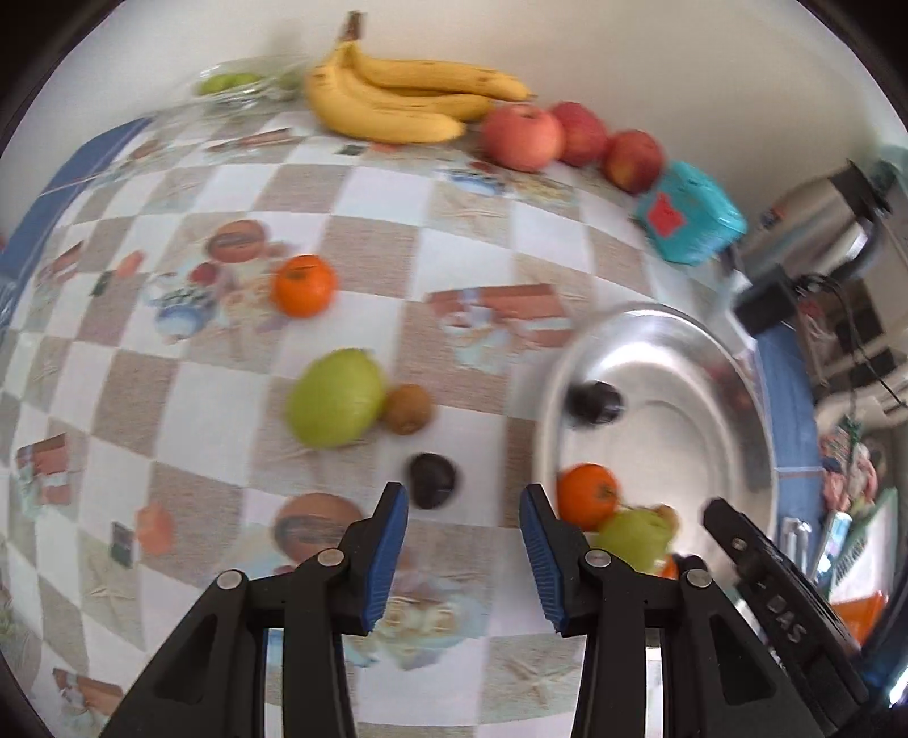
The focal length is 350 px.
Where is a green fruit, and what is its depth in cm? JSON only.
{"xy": [335, 401], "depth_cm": 14.0}
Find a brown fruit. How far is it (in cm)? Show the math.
Position in the image: (408, 406)
Edges: (386, 426), (428, 393)
Span in pixels = sqrt((428 - 386)**2 + (426 - 393)**2) = 53 px
True span ~ 2.5 cm
Distance = focal length * true span / span in pixels = 350 * 2.5 / 53 = 16.5 cm
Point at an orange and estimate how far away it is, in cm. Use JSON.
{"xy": [304, 288], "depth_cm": 16.0}
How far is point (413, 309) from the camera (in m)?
0.197
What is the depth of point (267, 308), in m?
0.178
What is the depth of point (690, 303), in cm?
27.1
